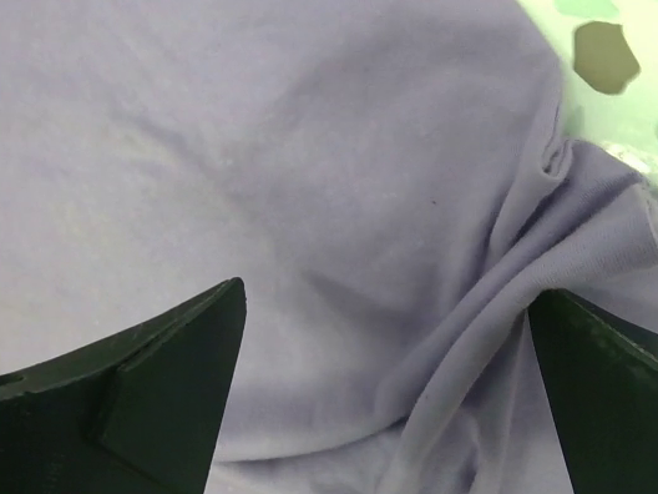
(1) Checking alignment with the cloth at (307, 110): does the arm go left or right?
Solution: The answer is left.
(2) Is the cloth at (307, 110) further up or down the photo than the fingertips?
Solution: In the photo, the cloth at (307, 110) appears further up.
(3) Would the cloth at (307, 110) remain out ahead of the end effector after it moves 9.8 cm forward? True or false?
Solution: false
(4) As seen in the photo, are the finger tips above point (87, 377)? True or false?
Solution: True.
